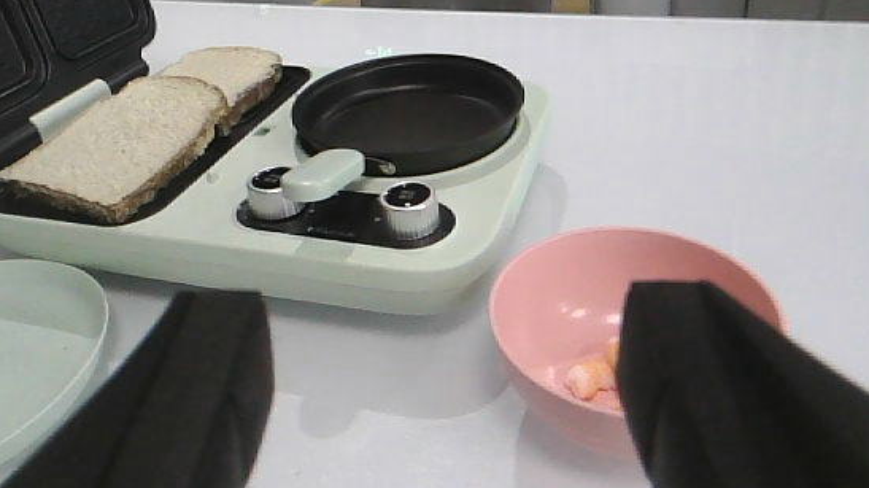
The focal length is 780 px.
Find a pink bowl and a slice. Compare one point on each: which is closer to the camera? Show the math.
Pink bowl: pixel (560, 294), depth ≈ 41.2 cm
Slice: pixel (110, 159), depth ≈ 50.4 cm
Compare the depths: 41.2 < 50.4
Closer: pink bowl
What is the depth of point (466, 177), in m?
0.477
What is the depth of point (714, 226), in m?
0.520
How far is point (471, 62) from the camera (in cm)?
59.8
